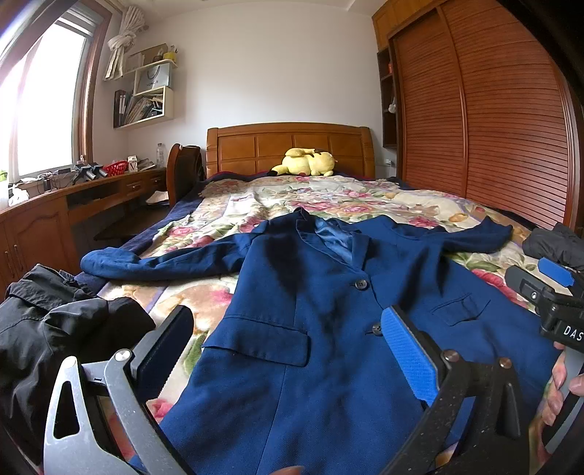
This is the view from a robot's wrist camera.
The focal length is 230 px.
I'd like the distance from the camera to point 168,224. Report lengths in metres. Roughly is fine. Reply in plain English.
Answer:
About 0.72 meters from the camera.
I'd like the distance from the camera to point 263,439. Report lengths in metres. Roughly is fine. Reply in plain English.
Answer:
About 0.13 meters from the camera.
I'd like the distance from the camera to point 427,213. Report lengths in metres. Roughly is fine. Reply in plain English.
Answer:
About 0.78 meters from the camera.
